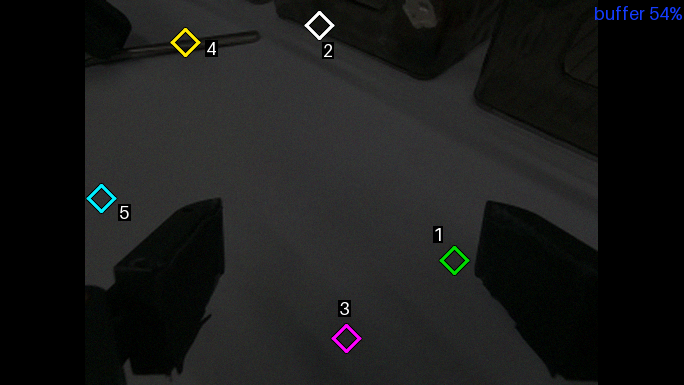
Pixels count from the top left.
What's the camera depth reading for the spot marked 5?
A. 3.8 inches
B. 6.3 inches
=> B.
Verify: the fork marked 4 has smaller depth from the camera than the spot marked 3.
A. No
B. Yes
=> A.
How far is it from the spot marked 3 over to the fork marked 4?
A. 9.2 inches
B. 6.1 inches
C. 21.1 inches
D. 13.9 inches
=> A.
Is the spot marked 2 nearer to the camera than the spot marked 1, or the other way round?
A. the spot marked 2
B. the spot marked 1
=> B.
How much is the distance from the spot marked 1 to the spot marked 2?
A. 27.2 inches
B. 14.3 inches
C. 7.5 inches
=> C.
